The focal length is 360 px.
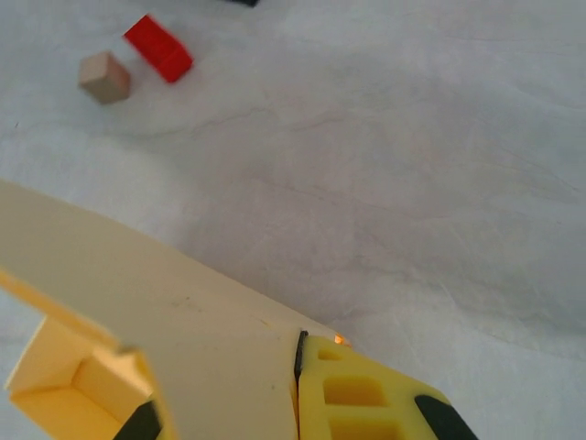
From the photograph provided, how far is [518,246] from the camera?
8.32 inches

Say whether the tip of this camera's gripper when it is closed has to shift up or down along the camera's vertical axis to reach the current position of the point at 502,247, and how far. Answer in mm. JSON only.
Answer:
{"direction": "up", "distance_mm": 20}

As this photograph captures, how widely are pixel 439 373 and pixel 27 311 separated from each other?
0.307 m

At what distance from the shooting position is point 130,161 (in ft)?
1.007

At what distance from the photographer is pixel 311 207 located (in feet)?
0.827

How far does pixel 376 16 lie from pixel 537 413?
11.45 inches

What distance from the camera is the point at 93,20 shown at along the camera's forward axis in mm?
381

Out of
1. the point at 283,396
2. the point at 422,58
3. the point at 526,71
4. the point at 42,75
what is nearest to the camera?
the point at 283,396

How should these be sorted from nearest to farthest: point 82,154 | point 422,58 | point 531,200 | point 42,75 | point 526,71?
point 531,200
point 526,71
point 422,58
point 82,154
point 42,75

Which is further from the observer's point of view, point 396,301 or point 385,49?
point 385,49

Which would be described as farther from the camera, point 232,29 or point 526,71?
point 232,29

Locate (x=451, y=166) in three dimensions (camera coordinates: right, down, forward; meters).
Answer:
(0.108, -0.036, 0.236)

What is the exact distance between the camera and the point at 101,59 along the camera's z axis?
31.2 cm

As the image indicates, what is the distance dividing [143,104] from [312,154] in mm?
170

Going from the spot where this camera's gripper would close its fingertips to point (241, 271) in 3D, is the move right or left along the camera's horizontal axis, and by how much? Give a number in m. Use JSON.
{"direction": "left", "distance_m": 0.034}

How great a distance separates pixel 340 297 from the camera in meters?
0.228

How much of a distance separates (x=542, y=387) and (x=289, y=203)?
7.10 inches

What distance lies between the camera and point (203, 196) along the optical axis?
277 millimetres

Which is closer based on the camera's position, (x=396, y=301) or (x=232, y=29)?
(x=396, y=301)

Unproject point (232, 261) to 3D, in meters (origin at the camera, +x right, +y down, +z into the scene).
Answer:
(-0.040, 0.029, 0.254)

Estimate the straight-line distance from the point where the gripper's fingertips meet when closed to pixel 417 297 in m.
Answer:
0.146

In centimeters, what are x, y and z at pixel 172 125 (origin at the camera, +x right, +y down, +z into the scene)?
(-10.0, -8.2, 30.8)

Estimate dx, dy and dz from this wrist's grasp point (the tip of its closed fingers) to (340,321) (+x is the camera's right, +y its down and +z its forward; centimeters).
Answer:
(3.0, 2.7, 13.1)

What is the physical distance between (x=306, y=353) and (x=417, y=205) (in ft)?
0.587

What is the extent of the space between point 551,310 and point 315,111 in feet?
0.653

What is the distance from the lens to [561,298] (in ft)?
0.649

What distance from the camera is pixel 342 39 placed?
0.954 feet
